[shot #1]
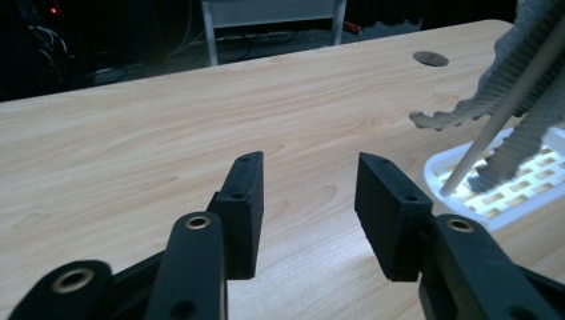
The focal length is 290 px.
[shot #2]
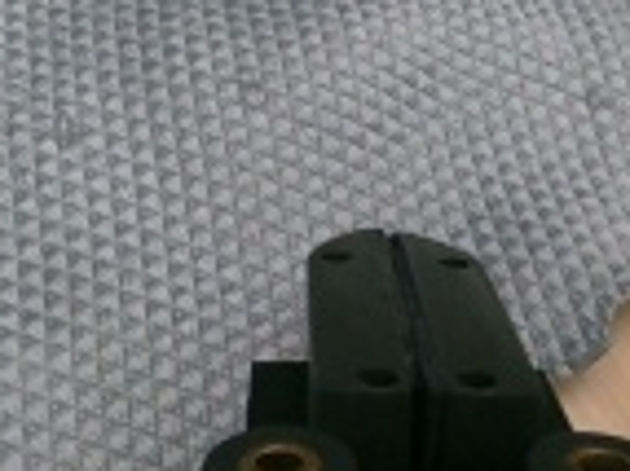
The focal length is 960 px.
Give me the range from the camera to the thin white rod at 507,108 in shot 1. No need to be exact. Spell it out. fifteen centimetres
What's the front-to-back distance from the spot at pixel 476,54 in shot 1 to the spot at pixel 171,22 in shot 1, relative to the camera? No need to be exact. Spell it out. one hundred twenty-two centimetres
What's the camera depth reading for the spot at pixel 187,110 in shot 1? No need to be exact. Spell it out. thirty-one centimetres
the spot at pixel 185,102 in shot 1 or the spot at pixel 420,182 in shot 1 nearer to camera the spot at pixel 420,182 in shot 1
